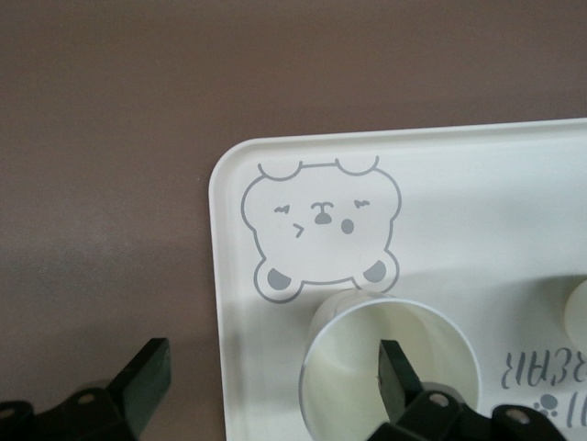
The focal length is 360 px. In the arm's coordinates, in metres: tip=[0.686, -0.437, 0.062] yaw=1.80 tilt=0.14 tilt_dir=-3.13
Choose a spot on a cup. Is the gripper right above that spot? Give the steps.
Cup: at (341, 403)
Spot straight below the gripper: (277, 326)
Gap right in the image ≈ 0.037 m
Gap up in the image ≈ -0.043 m
Image right, in the arm's axes = (cos(yaw), sin(yaw)) = (cos(1.80), sin(1.80)) = (-0.227, 0.974)
Image up, in the arm's axes = (-sin(yaw), cos(yaw)) = (-0.974, -0.227)
Move = gap right × image right + gap up × image up = 0.037 × (-0.227, 0.974) + (-0.043) × (-0.974, -0.227) = (0.033, 0.046) m
New position = tip + move = (0.686, -0.437) + (0.033, 0.046) = (0.719, -0.391) m
Length of the move = √(0.033² + 0.046²) = 0.057 m
Lined up (within 0.02 m)? 0.057 ≥ 0.02, so no
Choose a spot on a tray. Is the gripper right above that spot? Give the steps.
Tray: at (461, 220)
Spot straight below the gripper: (277, 326)
Gap right in the image ≈ 0.122 m
Gap up in the image ≈ 0.064 m
Image right, in the arm's axes = (cos(yaw), sin(yaw)) = (cos(1.80), sin(1.80)) = (-0.227, 0.974)
Image up, in the arm's axes = (-sin(yaw), cos(yaw)) = (-0.974, -0.227)
Move = gap right × image right + gap up × image up = 0.122 × (-0.227, 0.974) + 0.064 × (-0.974, -0.227) = (-0.090, 0.104) m
New position = tip + move = (0.686, -0.437) + (-0.090, 0.104) = (0.596, -0.333) m
Length of the move = √((-0.090)² + 0.104²) = 0.138 m
Lined up (within 0.02 m)? 0.138 ≥ 0.02, so no
